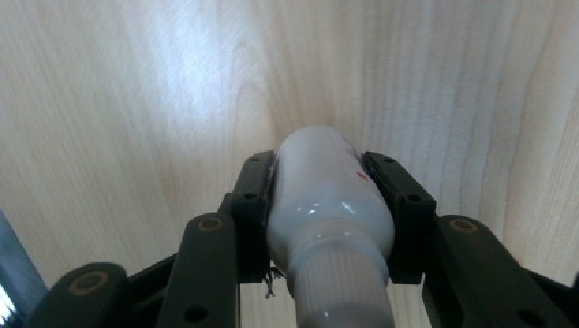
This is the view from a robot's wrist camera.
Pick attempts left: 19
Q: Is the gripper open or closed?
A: Closed around a bottle
Q: how far away is the small white bottle at (328, 198) from the camera in this shot
I need it in inches.
A: 2.7
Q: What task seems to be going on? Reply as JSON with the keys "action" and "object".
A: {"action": "gripping", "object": "white bottle"}
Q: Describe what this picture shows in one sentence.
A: A black two-fingered gripper holds a white bottle with a ribbed cap above a light wood-grain surface.
Q: Quick one: depth of the spot at (322, 131)? I need it in inches.
A: 4.4
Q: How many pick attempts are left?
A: 19 pick attempts
Q: Say how far the spot at (55, 185) is from the small white bottle at (328, 198). I need it in inches.
A: 5.3
